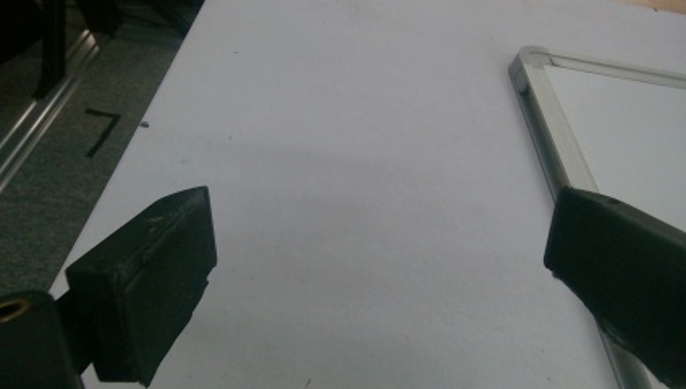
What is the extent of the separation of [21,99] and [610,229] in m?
1.353

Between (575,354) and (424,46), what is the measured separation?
0.224 metres

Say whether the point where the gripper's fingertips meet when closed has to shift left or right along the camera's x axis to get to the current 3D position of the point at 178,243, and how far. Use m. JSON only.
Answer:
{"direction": "left", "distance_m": 0.044}

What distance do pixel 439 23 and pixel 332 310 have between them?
10.19 inches

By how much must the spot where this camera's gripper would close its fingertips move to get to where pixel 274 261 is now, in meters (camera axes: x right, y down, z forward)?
(-0.040, 0.028, 0.044)

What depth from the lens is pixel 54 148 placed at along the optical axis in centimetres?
94.4

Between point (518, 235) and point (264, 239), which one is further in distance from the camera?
point (518, 235)

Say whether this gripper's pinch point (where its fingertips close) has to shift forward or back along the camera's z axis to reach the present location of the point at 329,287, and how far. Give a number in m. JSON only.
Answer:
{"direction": "forward", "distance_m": 0.041}

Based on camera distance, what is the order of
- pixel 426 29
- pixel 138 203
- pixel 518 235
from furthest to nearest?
pixel 426 29
pixel 518 235
pixel 138 203

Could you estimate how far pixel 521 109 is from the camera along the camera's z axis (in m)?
0.246

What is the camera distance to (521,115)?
243 mm

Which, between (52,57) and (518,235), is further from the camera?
(52,57)

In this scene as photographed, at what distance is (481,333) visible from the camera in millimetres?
153

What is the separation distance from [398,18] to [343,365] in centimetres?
26.6

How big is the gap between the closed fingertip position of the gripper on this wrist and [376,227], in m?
0.064

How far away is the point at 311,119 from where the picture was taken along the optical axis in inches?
8.21

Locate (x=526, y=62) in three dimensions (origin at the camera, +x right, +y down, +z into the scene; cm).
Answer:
(13.2, -9.5, 25.1)

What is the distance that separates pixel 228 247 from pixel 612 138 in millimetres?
236

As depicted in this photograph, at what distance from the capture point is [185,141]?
7.27 inches

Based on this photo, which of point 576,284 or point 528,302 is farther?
point 528,302

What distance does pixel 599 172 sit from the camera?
203 millimetres

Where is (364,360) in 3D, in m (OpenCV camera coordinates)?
(0.009, 0.066, 0.139)

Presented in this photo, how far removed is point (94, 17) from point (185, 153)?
140.7cm

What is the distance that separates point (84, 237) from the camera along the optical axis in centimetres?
14.7

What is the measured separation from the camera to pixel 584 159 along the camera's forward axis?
0.662 ft

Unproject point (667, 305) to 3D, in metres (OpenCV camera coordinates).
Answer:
(0.061, 0.021, 0.066)

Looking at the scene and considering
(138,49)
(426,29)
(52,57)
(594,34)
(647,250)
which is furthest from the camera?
(138,49)
